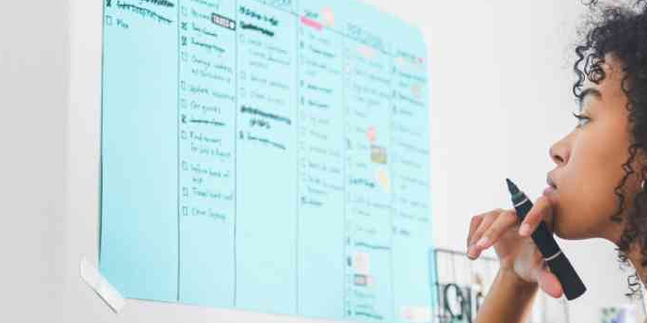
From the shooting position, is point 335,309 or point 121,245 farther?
point 335,309

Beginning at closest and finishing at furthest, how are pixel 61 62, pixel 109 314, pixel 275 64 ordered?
pixel 61 62 → pixel 109 314 → pixel 275 64

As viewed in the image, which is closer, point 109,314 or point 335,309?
point 109,314

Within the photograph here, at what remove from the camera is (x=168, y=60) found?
5.48 ft

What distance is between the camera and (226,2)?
1.78m

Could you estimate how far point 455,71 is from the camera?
222cm

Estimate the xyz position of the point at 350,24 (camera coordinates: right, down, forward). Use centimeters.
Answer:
(5, -25, 200)

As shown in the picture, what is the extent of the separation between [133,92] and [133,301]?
1.00ft

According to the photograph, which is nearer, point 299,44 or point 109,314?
point 109,314

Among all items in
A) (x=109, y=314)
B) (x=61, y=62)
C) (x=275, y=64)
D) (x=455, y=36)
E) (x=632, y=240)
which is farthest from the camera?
(x=455, y=36)

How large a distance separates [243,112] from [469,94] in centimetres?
65

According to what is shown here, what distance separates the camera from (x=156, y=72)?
165 cm

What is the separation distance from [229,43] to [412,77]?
474 millimetres

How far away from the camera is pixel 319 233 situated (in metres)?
1.87

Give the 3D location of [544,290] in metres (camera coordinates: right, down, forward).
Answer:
(0.29, 0.17, 1.37)

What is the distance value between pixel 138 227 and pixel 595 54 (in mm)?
705

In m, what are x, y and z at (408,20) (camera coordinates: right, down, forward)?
(0.17, -0.28, 2.13)

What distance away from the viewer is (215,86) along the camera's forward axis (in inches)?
68.1

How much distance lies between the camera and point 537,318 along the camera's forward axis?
7.39 ft

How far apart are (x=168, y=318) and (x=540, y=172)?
1.06 meters

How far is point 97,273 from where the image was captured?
144 centimetres

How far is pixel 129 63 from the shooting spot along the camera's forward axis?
5.31 feet

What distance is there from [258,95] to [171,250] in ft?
1.05
